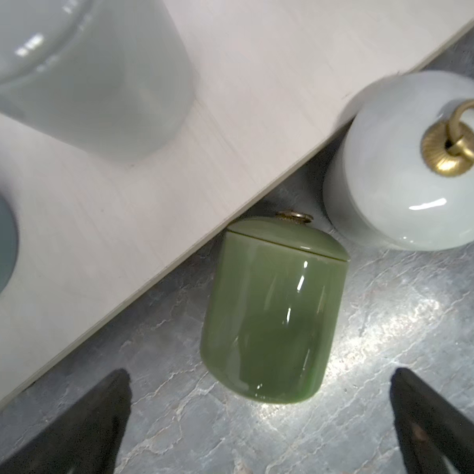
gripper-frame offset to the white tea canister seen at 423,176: right: 6.8 cm, then up: 5.9 cm, then forward: 4.4 cm
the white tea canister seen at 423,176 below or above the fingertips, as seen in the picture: above
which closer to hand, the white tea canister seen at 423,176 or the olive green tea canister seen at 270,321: the olive green tea canister
